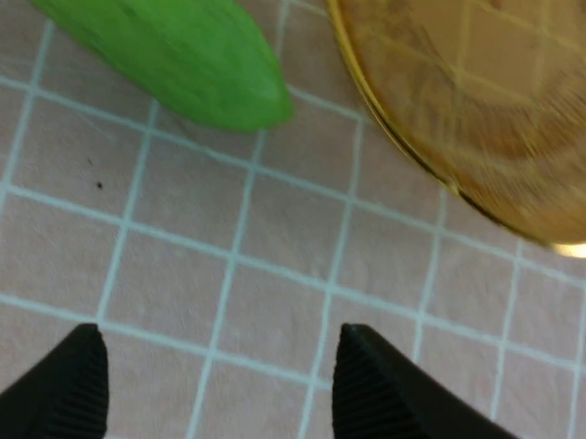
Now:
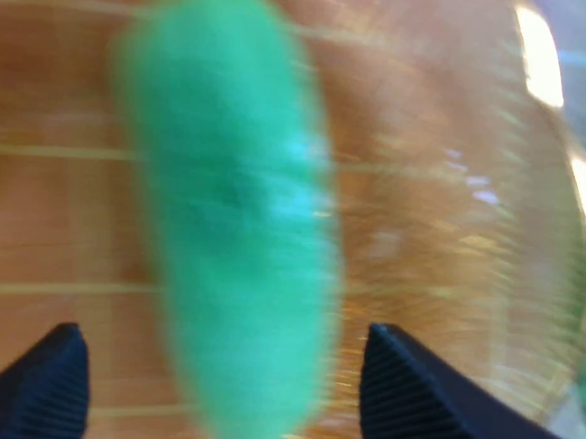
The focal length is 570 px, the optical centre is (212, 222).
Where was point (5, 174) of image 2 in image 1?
out of view
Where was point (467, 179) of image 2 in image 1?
out of view
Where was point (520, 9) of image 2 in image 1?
out of view
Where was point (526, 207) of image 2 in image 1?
out of view
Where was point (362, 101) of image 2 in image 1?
out of view
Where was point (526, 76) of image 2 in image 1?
out of view
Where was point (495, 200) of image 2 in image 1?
out of view
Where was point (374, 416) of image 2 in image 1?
on the gripper
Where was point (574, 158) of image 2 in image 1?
out of view
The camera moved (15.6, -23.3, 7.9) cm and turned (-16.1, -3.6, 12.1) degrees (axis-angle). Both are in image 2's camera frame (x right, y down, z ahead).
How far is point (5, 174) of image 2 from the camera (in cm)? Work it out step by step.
Same point in image 1: out of view, so can't triangulate
Estimated depth ≈ 15.1 cm
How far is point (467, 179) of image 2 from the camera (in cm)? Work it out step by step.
Same point in image 1: out of view, so can't triangulate
Estimated depth ≈ 19.0 cm
